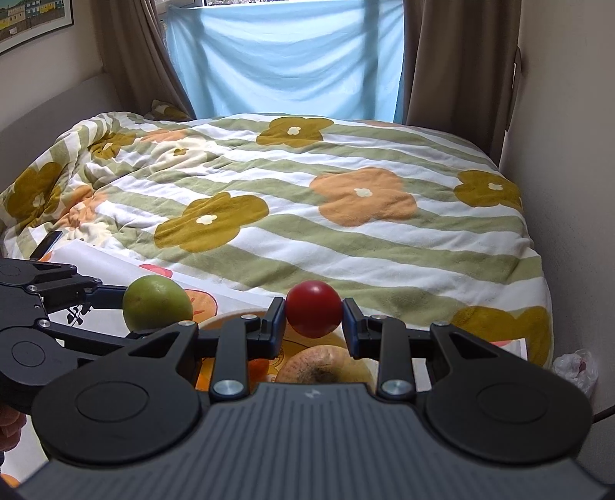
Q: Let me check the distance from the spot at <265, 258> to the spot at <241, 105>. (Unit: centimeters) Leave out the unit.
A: 118.7
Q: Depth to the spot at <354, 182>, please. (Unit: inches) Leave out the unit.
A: 30.7
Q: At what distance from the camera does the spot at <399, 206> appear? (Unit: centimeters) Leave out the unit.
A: 70.0
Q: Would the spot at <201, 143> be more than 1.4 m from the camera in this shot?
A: no
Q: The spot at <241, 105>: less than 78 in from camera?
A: yes
